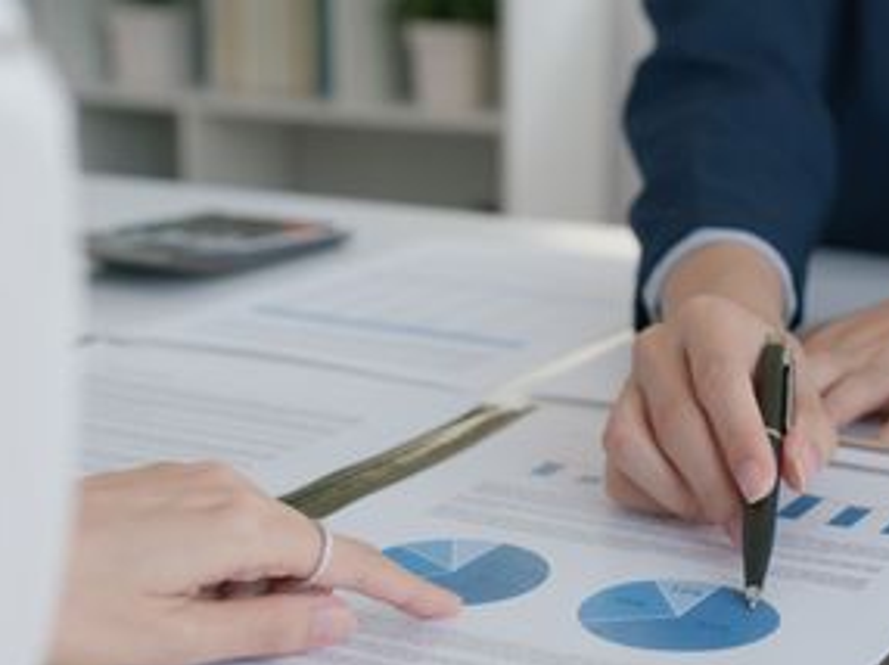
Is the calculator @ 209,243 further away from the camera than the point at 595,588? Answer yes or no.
yes
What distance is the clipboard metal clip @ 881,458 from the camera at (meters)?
Looks like 1.287 m.
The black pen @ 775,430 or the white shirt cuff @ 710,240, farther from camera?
That would be the white shirt cuff.
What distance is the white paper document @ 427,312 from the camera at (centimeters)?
It's roughly 158.2 cm from the lens.
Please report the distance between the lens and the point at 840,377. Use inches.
Depth: 53.9 in.
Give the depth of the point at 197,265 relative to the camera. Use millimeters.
Looks like 1646 mm.
